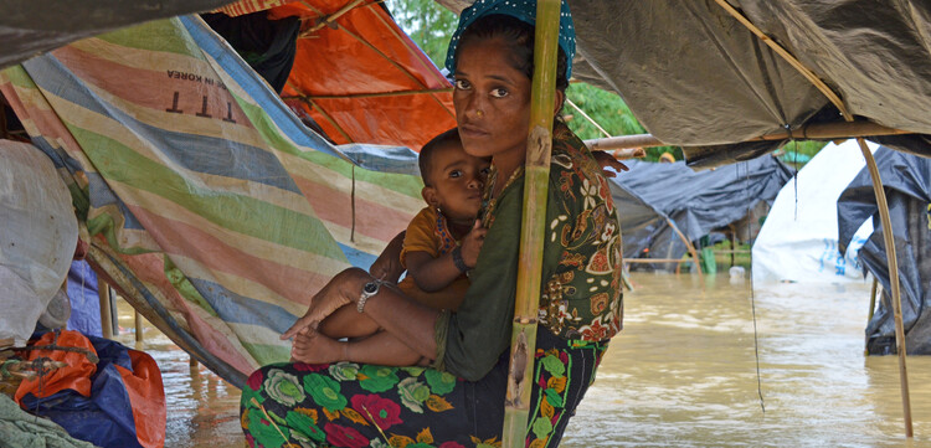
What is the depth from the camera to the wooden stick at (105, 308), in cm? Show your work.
Edges: (103, 279), (107, 338)
Physical size parallel to the image plane ≈ 34.6 cm
Size in pixels = √((107 − 103)² + (338 − 279)²) = 59 px
Focal length ≈ 880 px
Depth = focal length × physical size ÷ size in pixels = 880 × 34.6 ÷ 59 = 516.1 cm
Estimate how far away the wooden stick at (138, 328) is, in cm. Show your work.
Edges: (138, 312), (139, 342)
Physical size parallel to the image plane ≈ 22.4 cm
Size in pixels = √((139 − 138)² + (342 − 312)²) = 30 px
Depth = focal length × physical size ÷ size in pixels = 880 × 22.4 ÷ 30 = 657.1 cm
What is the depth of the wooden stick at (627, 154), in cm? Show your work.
Edges: (612, 155), (646, 152)
Physical size parallel to the image plane ≈ 20.5 cm
Size in pixels = √((646 − 612)² + (155 − 152)²) = 34 px
Depth = focal length × physical size ÷ size in pixels = 880 × 20.5 ÷ 34 = 530.6 cm
